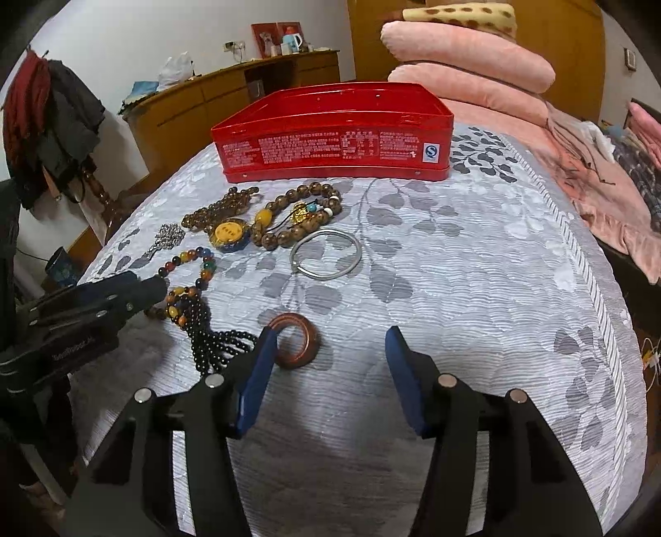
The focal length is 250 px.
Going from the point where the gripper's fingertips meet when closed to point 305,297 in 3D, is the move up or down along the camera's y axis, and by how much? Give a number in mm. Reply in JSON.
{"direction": "up", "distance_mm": 21}

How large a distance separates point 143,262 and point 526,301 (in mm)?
310

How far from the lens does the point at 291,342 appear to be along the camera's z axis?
130 millimetres

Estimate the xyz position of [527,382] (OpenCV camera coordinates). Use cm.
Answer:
(10.3, 5.8, 9.4)

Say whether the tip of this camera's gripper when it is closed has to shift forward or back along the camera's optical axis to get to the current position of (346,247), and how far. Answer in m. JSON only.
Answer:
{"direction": "forward", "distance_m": 0.045}

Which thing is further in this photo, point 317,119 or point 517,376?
point 317,119

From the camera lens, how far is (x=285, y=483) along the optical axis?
0.08 m

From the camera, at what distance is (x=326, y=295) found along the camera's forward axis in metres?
0.15

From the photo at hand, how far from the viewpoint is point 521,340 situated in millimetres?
111

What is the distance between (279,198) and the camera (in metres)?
0.21

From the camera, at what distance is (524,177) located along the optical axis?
0.730 feet

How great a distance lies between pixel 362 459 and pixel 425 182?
0.739 feet

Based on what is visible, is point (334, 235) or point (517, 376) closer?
point (517, 376)

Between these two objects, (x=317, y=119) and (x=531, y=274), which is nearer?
(x=531, y=274)

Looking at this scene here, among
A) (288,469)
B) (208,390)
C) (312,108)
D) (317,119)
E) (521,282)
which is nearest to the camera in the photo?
(208,390)

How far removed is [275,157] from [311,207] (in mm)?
83

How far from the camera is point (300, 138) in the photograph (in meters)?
0.21

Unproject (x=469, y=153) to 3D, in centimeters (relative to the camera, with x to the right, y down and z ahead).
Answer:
(17.4, -15.0, 26.2)

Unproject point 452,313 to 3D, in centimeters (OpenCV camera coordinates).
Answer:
(6.8, 2.4, 13.1)

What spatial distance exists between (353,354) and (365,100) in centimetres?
39.7

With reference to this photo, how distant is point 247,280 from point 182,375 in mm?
75

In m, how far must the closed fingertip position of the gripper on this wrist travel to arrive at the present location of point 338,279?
0.04

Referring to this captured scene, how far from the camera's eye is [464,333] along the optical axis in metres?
0.12

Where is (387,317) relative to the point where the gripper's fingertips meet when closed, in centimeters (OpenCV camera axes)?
(2.9, -1.1, 0.5)

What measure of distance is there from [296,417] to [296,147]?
0.718ft

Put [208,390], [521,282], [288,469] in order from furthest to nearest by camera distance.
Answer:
[521,282]
[288,469]
[208,390]

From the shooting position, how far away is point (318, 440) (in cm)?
9.5
